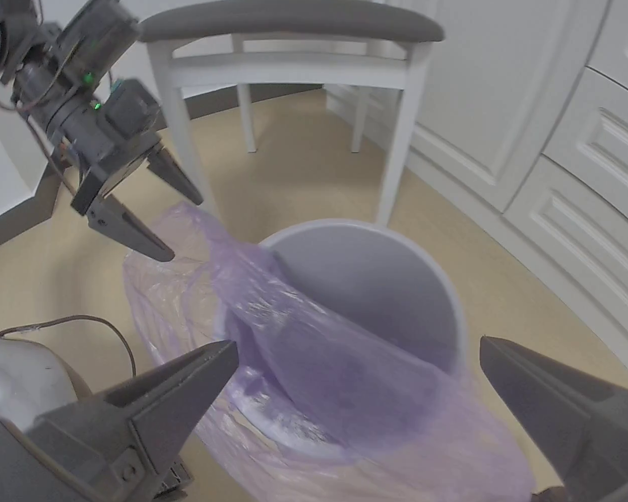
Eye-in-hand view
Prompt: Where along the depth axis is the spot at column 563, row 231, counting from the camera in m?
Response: ~0.381 meters

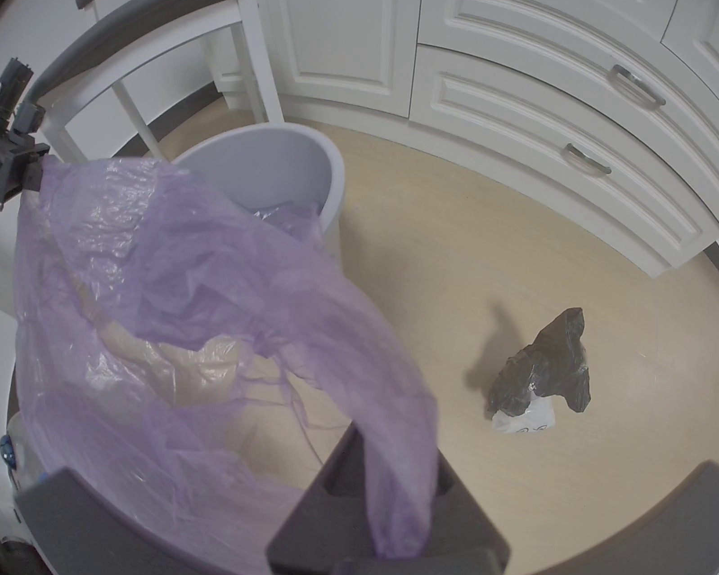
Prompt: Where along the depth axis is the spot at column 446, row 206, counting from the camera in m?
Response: ~0.459 meters

